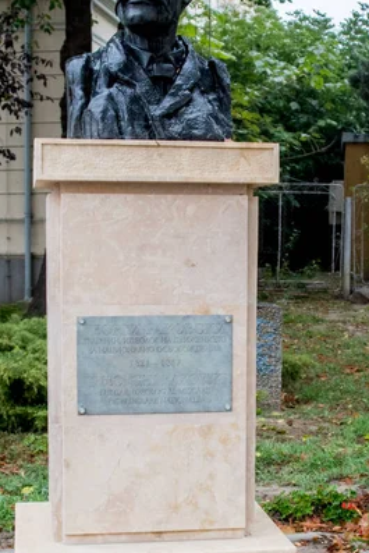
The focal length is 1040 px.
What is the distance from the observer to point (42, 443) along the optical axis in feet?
25.1

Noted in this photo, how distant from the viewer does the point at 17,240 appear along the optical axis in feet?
57.5

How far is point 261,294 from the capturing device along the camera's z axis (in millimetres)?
19094

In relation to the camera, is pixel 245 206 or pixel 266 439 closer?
pixel 245 206

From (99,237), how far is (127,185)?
0.73ft

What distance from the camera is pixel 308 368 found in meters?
11.0

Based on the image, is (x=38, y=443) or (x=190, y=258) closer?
(x=190, y=258)

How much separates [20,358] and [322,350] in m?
5.20

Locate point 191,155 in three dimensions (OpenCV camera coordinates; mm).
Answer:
(26, -453, 3888)

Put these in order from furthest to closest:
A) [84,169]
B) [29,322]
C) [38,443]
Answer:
1. [29,322]
2. [38,443]
3. [84,169]

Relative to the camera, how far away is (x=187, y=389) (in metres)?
3.99

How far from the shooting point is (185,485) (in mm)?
4029

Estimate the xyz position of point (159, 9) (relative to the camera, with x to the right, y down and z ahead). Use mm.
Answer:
(-107, -1138, 4436)

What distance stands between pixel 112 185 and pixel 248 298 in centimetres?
68

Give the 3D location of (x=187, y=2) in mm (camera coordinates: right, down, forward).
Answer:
(13, -1246, 4732)

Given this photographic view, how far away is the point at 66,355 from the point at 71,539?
71cm

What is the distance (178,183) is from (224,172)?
179 mm

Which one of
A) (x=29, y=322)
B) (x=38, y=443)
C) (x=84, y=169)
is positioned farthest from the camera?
(x=29, y=322)

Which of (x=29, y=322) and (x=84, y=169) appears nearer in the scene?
(x=84, y=169)

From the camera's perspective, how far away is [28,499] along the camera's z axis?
6031 millimetres

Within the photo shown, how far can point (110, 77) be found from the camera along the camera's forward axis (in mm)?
4404

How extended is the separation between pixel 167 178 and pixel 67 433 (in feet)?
3.39

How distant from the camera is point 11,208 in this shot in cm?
1757
